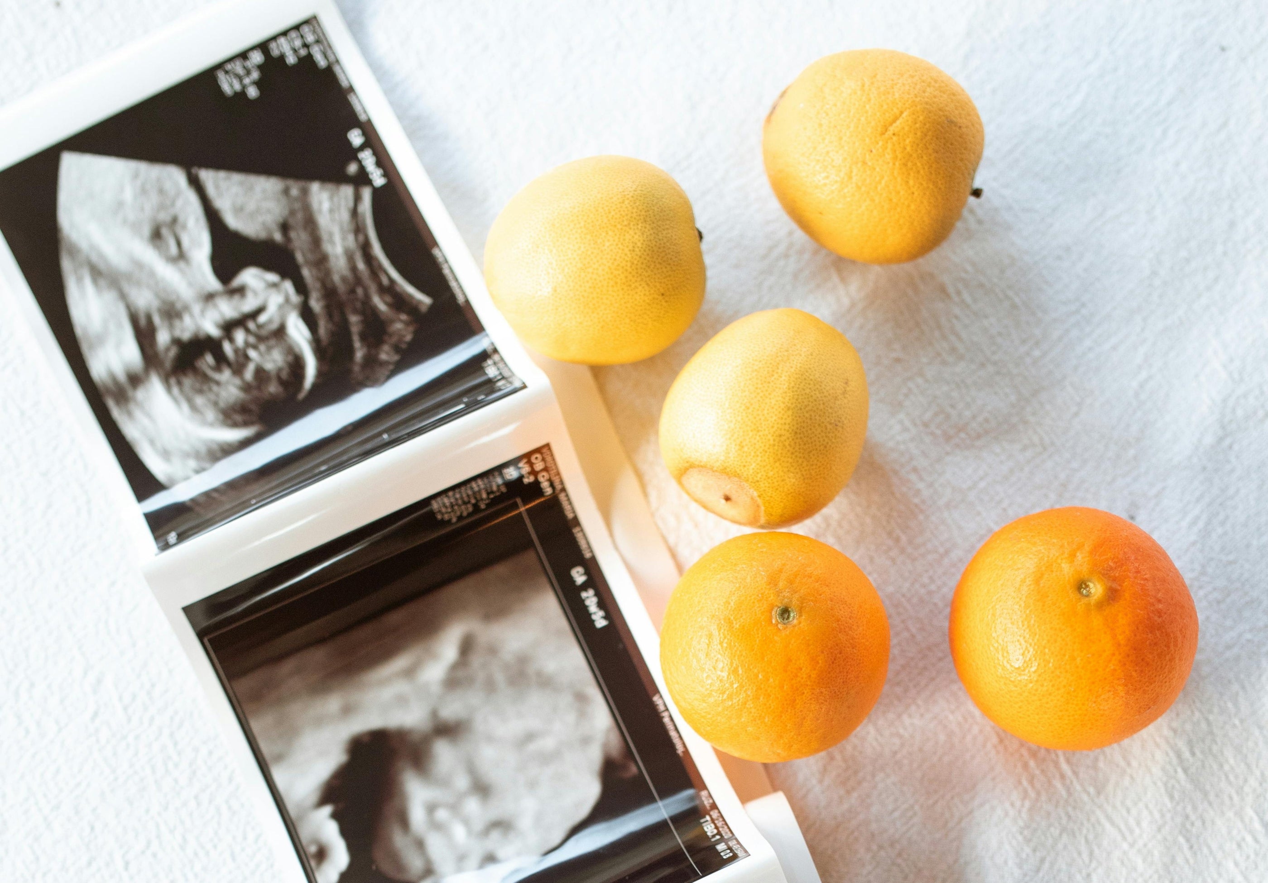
depth of the sonogram photo at column 222, row 300
(A) 34 cm
(B) 16 cm
A
please estimate depth for the surface at column 1086, row 437
(A) 33 cm
(B) 71 cm
A
Let me check the distance from the sonogram photo at column 222, row 300 to the surface at column 476, row 675.
(A) 13 cm
(B) 18 cm
(C) 26 cm
A
I need to know: is the orange fruit at column 1072, row 628 over 20 cm from the camera?
(A) Yes
(B) No
A
Give the 3D distance separating the orange fruit at column 1072, row 628 and the surface at column 1086, row 437.
(A) 16 cm
(B) 4 cm
(C) 8 cm
(D) 2 cm
C
I'd like to know the distance between the surface at column 559, row 601 and the surface at column 987, row 240.
(A) 26 cm
(B) 71 cm
(C) 43 cm
(D) 16 cm
D
How far off is the surface at column 987, row 240 from whoever took this picture?
(A) 34 cm
(B) 67 cm
A
How much distance separates the camera from the surface at column 476, row 675?
(A) 21 cm
(B) 14 cm
(C) 50 cm
(D) 32 cm
D
